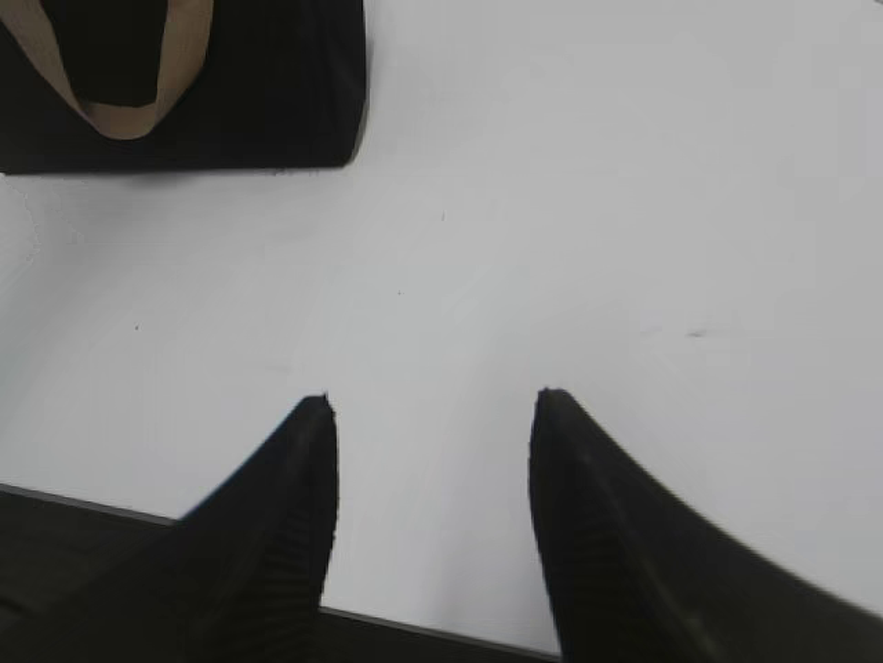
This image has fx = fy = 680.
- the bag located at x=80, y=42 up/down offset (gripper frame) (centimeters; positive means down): -4.9
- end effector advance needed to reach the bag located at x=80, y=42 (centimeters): 32.6
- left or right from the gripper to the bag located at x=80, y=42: left
